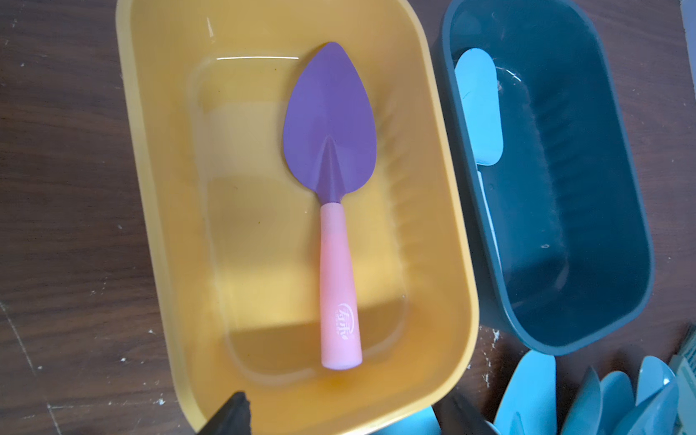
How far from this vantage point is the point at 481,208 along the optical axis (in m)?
0.18

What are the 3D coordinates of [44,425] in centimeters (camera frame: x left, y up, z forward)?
(17.0, -10.9, 14.9)

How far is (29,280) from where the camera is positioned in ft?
0.51

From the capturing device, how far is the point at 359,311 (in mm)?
212

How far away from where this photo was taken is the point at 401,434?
200mm

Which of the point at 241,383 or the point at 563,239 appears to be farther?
the point at 563,239

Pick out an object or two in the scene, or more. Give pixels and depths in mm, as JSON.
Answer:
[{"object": "yellow box", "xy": [151, 183], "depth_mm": 128}]

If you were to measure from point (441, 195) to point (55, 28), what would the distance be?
0.26 meters

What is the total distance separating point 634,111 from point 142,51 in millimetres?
516

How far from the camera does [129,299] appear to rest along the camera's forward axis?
17.0 cm

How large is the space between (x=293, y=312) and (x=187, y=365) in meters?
0.08

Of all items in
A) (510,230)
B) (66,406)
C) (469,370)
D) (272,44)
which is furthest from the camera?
(510,230)

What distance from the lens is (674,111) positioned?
0.40m

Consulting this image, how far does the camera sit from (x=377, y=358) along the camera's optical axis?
199 millimetres

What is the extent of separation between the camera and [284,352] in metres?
0.19

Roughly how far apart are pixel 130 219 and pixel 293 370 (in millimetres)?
141

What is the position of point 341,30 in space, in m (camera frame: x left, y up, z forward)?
(0.005, 0.123, 0.204)

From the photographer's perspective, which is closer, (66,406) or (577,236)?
(66,406)
